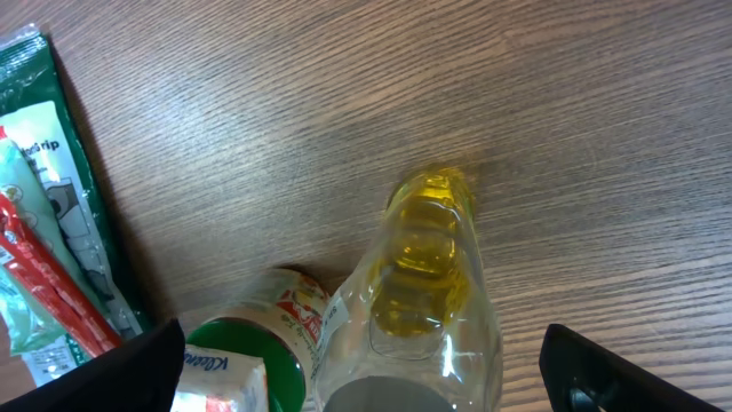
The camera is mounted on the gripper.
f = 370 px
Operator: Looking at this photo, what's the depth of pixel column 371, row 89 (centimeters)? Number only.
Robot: 19.2
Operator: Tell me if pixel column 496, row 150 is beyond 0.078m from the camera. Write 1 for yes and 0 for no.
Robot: 1
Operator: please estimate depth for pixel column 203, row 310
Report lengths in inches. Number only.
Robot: 10.2
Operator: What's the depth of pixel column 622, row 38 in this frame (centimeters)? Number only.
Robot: 16.2
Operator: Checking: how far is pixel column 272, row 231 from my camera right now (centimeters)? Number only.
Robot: 22.9
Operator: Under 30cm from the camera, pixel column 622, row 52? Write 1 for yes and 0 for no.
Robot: 1
